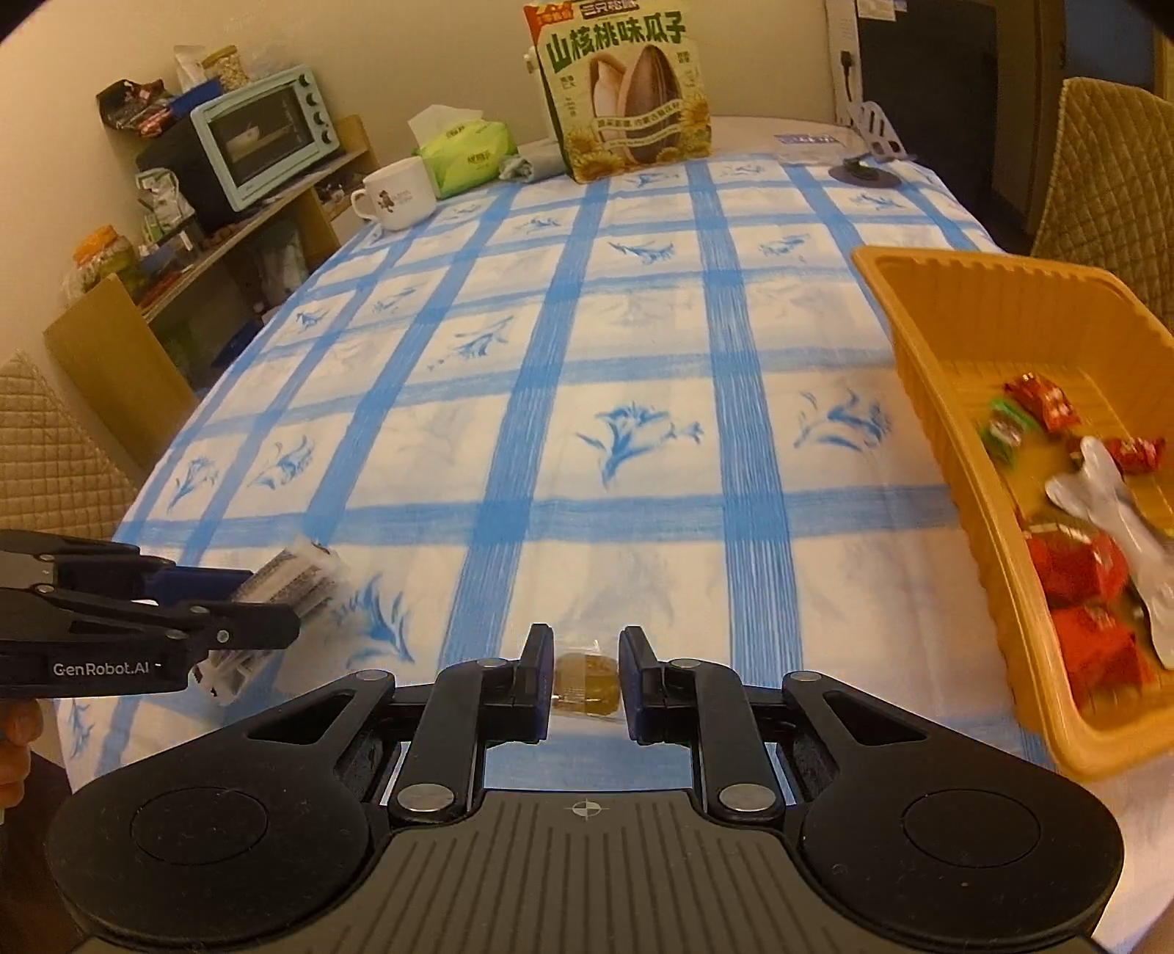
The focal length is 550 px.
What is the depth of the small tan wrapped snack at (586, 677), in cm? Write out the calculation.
True span ≈ 1.7 cm
Endpoints: (586, 646), (586, 715)
Span in the image = 715 - 646 = 69 px
Depth = focal length * true span / span in the image = 550 * 1.7 / 69 = 13.6 cm
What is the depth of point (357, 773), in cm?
6.7
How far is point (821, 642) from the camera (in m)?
0.194
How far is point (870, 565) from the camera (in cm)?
20.9
